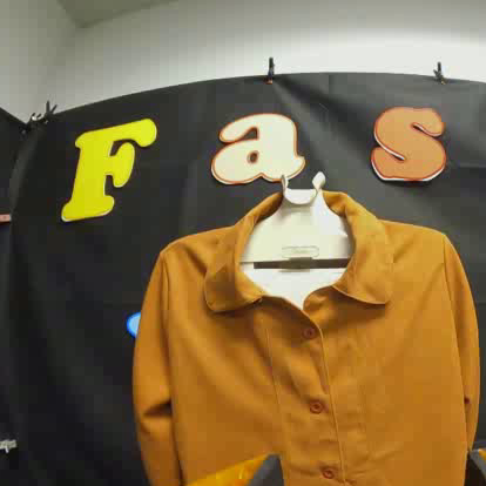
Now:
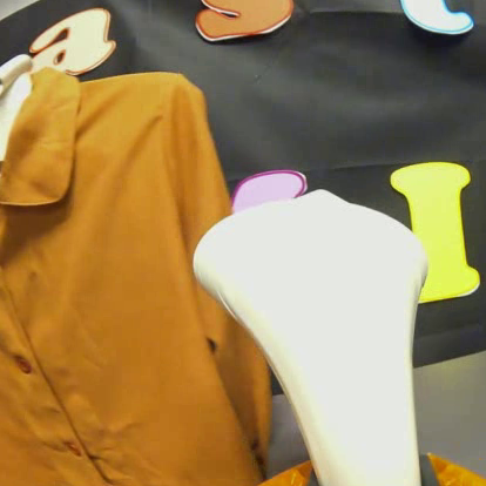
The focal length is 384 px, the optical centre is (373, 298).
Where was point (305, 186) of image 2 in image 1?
hidden
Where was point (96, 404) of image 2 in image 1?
[370, 437]
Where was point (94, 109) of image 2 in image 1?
[400, 245]
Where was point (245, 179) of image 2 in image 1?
hidden
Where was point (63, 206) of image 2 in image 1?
[383, 307]
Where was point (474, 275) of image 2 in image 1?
out of view
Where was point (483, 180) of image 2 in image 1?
out of view
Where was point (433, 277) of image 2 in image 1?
out of view
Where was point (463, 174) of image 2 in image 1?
out of view
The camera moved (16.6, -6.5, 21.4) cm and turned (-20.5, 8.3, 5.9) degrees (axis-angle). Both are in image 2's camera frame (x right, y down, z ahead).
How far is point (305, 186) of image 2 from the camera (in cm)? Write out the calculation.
Same point in image 1: hidden, so can't triangulate
Depth by eye ≈ 68.9 cm
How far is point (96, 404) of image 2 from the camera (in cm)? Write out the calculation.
Same point in image 1: (370, 437)
Lens distortion: too large to triangulate
Depth by eye ≈ 23.8 cm
